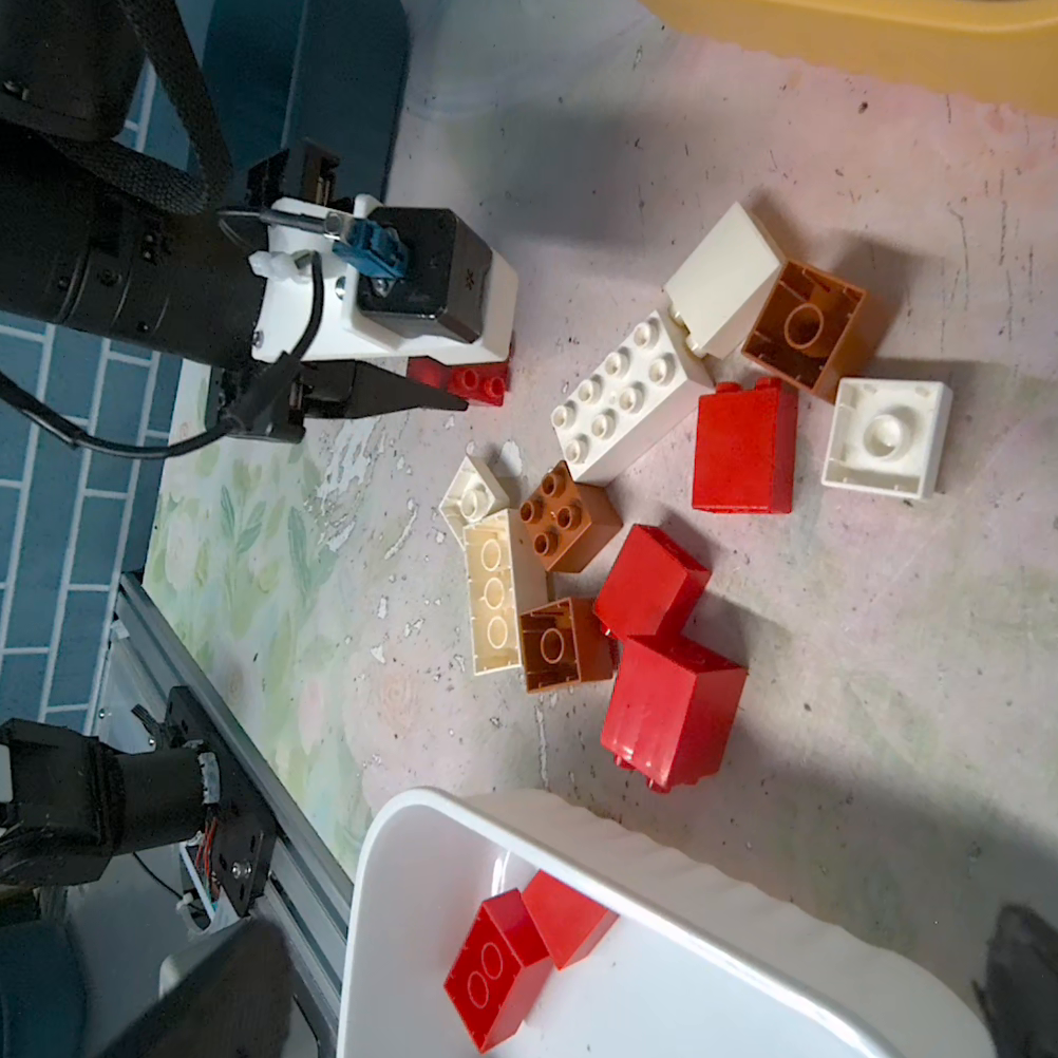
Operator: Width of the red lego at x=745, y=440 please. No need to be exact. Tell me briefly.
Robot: Around 0.03 meters across.
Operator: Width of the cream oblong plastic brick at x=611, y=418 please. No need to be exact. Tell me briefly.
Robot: Around 0.04 meters across.
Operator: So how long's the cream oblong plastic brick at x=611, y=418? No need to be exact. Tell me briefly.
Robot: It comes to about 0.06 meters.
